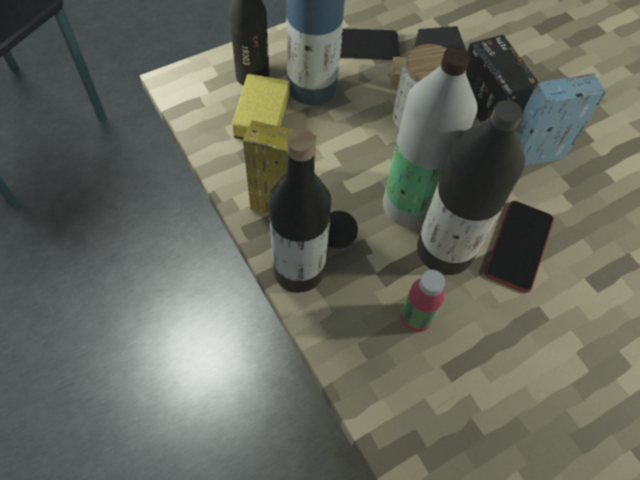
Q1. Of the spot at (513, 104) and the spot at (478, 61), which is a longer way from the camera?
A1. the spot at (478, 61)

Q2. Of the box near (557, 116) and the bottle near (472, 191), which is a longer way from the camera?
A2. the box

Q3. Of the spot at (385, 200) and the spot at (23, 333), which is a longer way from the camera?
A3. the spot at (23, 333)

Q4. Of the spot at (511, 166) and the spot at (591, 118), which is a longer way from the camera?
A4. the spot at (591, 118)

